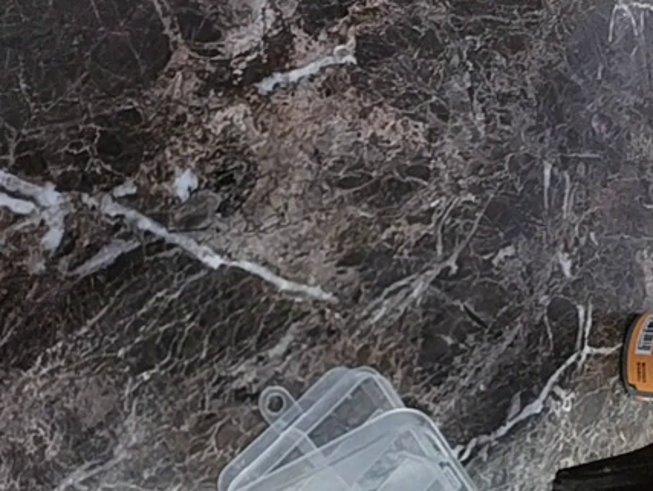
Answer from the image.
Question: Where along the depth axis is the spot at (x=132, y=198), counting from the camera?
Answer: 14.6 centimetres, roughly.

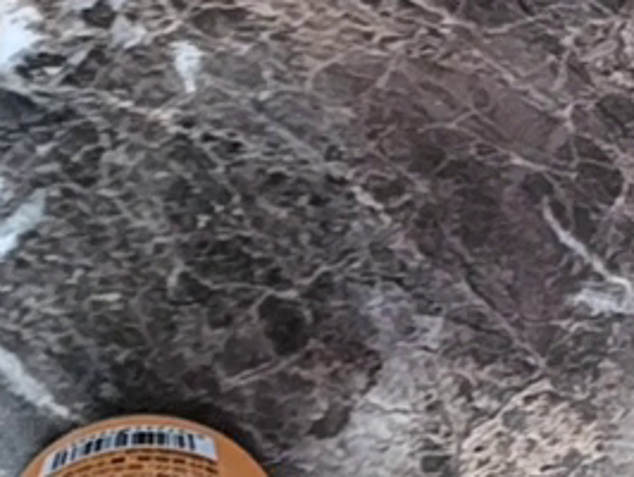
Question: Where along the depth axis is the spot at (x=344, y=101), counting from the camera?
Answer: 14.2 centimetres, roughly.

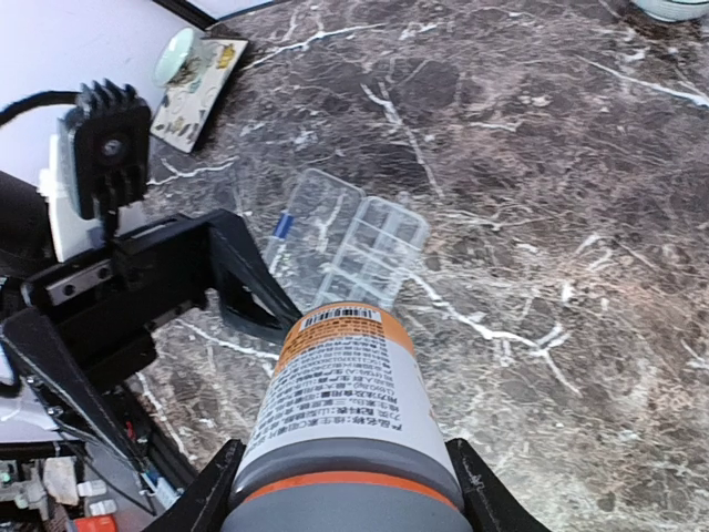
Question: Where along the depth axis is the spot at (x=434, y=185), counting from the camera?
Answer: 32.5 centimetres, roughly.

